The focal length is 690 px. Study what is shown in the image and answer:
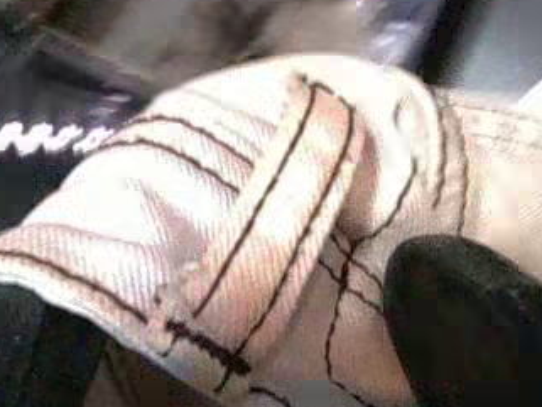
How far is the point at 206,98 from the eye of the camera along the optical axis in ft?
0.336

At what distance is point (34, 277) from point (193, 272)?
19mm

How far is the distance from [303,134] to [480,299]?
0.114ft

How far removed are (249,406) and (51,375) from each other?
0.025 metres

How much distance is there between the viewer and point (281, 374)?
0.288 feet

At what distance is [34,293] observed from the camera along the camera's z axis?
0.073 m

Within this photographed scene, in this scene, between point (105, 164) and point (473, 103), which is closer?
point (105, 164)

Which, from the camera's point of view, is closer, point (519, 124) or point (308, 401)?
point (308, 401)

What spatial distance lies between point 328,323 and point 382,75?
0.155 ft

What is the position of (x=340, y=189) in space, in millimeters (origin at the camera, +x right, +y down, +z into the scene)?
(10, -2, 98)

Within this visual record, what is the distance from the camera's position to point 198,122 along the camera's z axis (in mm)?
97

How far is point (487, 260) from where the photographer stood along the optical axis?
8.9 cm

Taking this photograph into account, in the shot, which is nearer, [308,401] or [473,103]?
[308,401]

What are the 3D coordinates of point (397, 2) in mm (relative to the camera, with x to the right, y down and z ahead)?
(162, -260, 905)

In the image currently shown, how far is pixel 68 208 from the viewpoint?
0.084 m

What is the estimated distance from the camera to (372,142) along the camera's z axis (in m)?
0.110

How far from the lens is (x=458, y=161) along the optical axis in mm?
115

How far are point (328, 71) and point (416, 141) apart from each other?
1.9 cm

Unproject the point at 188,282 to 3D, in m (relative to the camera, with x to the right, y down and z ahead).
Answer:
(-0.010, 0.009, 0.081)

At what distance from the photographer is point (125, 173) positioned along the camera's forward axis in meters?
0.088

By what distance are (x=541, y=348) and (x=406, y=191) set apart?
41 mm
